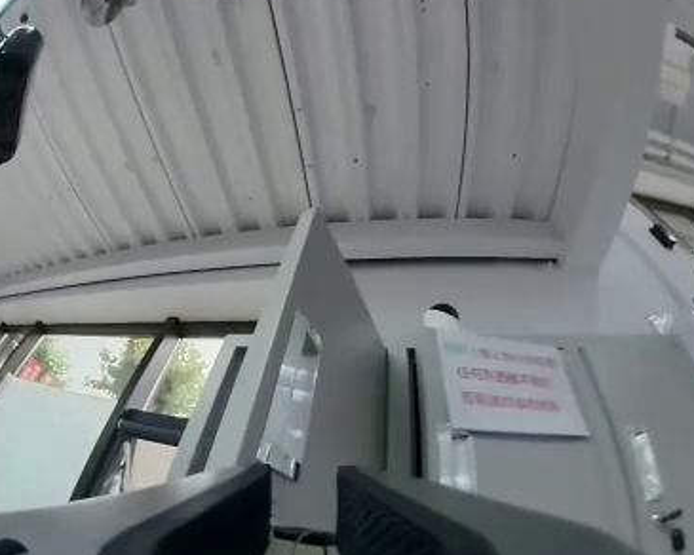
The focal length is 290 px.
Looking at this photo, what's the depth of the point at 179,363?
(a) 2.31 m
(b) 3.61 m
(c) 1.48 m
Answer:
c
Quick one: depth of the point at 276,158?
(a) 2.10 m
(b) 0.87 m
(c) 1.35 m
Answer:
c
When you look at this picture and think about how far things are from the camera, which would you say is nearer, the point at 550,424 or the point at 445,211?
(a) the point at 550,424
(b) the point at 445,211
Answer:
a
